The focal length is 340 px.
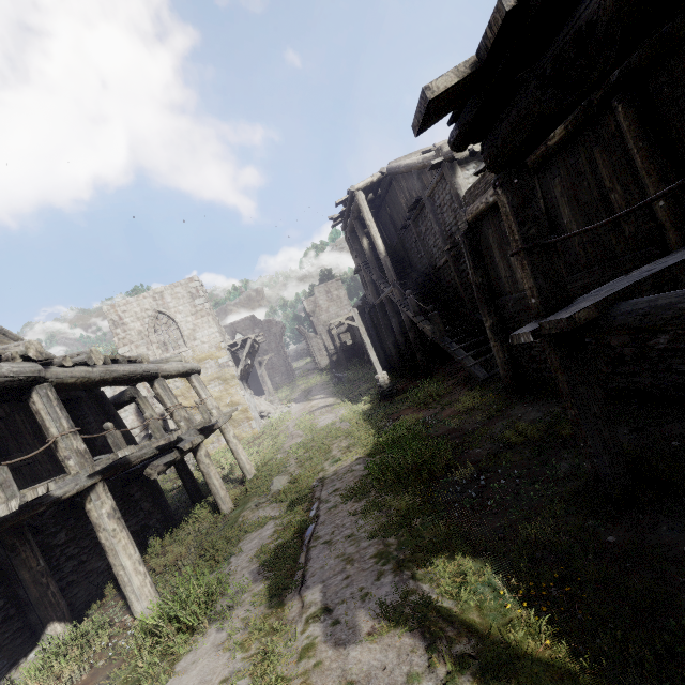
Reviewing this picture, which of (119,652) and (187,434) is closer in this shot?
(119,652)

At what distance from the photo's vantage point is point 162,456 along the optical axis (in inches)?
343

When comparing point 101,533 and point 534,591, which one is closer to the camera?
point 534,591

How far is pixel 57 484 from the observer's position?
18.3 ft

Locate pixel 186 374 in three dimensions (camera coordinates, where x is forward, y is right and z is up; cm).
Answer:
(1236, -562, -114)

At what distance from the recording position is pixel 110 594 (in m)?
7.65

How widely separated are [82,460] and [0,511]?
89.6 inches

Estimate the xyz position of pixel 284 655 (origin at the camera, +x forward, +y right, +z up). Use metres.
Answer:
(3.59, -0.61, -3.28)

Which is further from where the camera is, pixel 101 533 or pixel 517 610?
pixel 101 533

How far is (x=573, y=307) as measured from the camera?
3.48 meters

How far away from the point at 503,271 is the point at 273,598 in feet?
26.5

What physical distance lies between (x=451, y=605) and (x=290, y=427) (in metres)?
16.5

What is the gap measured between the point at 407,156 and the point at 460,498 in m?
17.4

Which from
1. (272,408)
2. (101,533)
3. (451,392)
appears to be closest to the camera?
(101,533)

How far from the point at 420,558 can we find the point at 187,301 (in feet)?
72.6

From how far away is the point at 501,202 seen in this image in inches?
161

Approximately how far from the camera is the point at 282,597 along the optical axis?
462cm

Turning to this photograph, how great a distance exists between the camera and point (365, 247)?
65.2ft

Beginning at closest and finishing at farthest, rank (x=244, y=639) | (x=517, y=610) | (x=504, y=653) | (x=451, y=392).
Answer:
1. (x=504, y=653)
2. (x=517, y=610)
3. (x=244, y=639)
4. (x=451, y=392)

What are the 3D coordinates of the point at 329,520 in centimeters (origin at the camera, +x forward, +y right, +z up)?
(643, -25, -335)

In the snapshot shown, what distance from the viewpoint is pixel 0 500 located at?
4.86 meters

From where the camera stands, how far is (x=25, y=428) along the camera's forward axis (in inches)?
324

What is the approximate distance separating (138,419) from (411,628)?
23966 millimetres
